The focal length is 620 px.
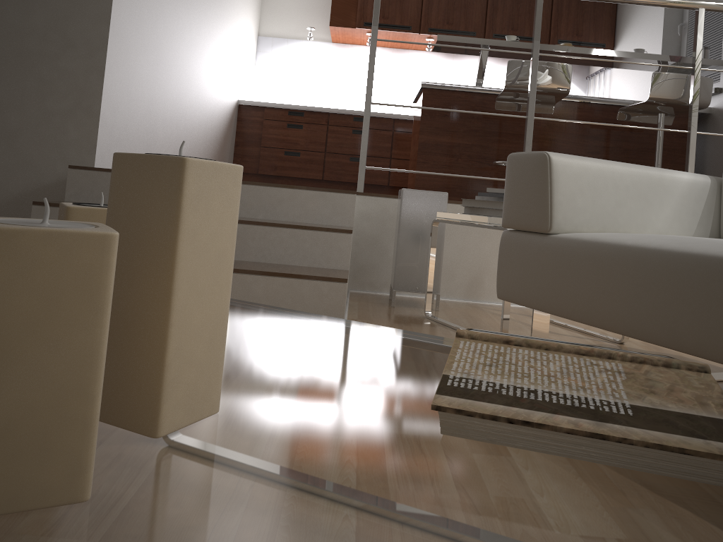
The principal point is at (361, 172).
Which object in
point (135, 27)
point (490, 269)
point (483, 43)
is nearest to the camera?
point (490, 269)

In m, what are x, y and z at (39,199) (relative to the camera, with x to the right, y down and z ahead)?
(-1.46, 0.12, 2.82)

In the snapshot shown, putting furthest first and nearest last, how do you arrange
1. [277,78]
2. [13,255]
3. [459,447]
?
[277,78] > [459,447] > [13,255]

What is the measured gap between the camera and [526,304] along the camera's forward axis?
5.01 feet

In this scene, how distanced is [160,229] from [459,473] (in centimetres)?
25

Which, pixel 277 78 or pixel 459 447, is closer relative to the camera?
pixel 459 447

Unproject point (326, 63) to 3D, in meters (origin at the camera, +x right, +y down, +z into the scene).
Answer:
(-0.37, -1.13, 6.48)

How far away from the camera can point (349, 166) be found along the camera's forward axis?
5800mm

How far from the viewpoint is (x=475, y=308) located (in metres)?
2.63

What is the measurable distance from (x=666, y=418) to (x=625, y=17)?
5.93 meters

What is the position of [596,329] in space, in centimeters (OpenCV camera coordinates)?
(91, 61, 240)

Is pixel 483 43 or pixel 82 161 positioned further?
pixel 483 43

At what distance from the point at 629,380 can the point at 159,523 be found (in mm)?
347

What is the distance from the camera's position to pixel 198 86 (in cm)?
441

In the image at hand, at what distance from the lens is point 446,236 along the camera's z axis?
2.81 m

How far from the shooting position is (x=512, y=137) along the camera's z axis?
412cm

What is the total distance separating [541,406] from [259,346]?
1.08 feet

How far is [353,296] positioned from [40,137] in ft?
5.25

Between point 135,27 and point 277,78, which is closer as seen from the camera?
point 135,27

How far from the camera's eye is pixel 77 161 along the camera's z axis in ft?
9.26

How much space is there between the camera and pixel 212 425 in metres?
0.43

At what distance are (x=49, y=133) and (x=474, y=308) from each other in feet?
6.76

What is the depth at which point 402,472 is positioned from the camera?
1.25 ft
